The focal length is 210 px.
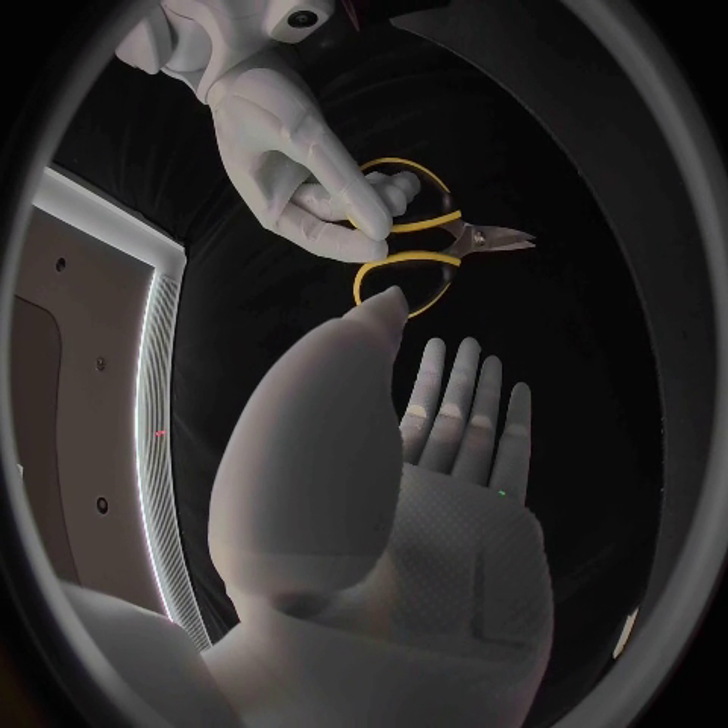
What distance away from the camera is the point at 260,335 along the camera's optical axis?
1.934ft

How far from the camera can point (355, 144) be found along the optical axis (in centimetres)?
56.2

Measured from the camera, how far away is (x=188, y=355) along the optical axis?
80.6 centimetres

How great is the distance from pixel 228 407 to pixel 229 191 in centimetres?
98.6

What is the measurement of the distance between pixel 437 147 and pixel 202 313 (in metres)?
1.087

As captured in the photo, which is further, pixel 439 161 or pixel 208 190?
pixel 208 190

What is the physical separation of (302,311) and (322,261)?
0.123 meters

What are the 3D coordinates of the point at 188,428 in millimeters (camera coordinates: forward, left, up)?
(736, 832, -240)

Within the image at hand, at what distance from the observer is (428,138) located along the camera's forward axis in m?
0.463

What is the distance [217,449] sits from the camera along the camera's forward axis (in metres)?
0.624

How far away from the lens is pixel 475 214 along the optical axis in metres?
0.393

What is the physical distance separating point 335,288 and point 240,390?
0.413m

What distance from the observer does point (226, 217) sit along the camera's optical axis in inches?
33.44

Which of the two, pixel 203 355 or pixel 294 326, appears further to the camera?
pixel 203 355

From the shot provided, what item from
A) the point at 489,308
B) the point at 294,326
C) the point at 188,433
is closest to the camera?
the point at 489,308

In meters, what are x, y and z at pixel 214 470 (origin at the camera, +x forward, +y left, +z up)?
(0.625, 0.583, -0.327)

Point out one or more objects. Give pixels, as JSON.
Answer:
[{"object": "scissors", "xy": [429, 260]}]

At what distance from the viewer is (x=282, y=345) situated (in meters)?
0.546
